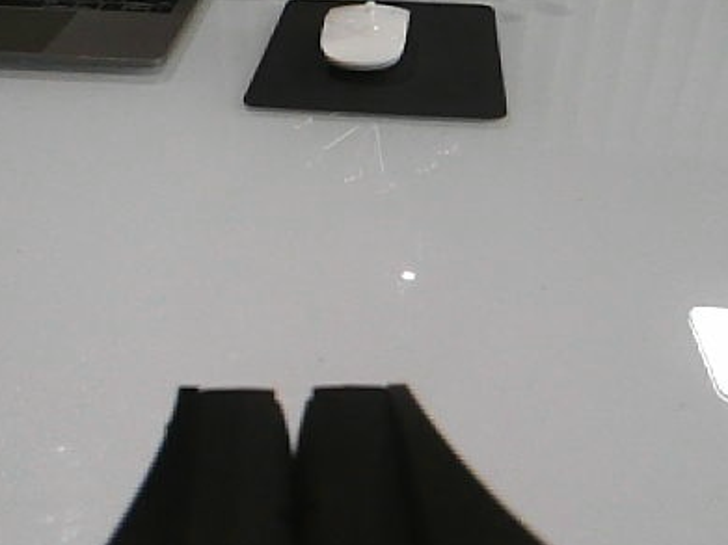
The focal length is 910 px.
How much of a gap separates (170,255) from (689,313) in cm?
23.3

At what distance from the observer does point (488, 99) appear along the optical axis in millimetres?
583

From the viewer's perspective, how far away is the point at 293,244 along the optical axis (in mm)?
444

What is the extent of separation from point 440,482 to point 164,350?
296 millimetres

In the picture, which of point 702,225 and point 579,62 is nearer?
point 702,225

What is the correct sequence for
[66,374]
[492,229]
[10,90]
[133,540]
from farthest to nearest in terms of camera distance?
[10,90] > [492,229] > [66,374] > [133,540]

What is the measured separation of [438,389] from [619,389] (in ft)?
0.228

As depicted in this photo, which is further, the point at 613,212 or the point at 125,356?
the point at 613,212

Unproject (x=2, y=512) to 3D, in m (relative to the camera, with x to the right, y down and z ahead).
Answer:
(-0.121, 0.080, 0.306)

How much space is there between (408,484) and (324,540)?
0.011 meters

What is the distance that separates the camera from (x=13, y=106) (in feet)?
1.827

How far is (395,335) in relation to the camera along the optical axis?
39.1cm

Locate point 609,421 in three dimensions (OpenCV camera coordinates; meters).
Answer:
(0.090, 0.055, 0.357)

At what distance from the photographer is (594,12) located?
72.7 centimetres

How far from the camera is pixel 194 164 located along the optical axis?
0.505 meters

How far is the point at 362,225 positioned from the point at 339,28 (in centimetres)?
21.4

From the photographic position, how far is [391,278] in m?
0.424

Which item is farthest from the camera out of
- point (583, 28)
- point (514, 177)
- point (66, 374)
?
point (583, 28)

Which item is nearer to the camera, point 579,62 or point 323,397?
point 323,397

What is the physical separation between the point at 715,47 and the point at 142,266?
1.505ft

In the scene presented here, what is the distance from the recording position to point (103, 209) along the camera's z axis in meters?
0.463

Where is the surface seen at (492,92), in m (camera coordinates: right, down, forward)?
(0.082, -0.116, 0.594)

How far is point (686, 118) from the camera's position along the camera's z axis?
574 millimetres
